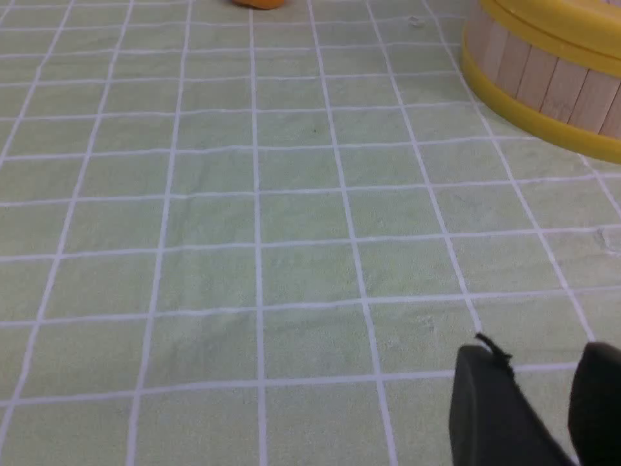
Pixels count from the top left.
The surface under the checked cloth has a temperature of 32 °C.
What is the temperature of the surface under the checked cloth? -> 32 °C
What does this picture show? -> A pale green checked cloth with part of a round, yellow-rimmed object at the top right and dark gripper fingers at the bottom right.
Is point (545, 207) further away from the camera than point (453, 31)? True or false? -> false
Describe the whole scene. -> A pale green cloth with a grid of white lines covers the surface and is mostly empty. Part of a round object with light brown sides and a yellow rim is at the top right, and a small piece of something orange shows at the top edge. Two dark gripper fingers reach in from the bottom right.
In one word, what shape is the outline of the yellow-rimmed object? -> Round
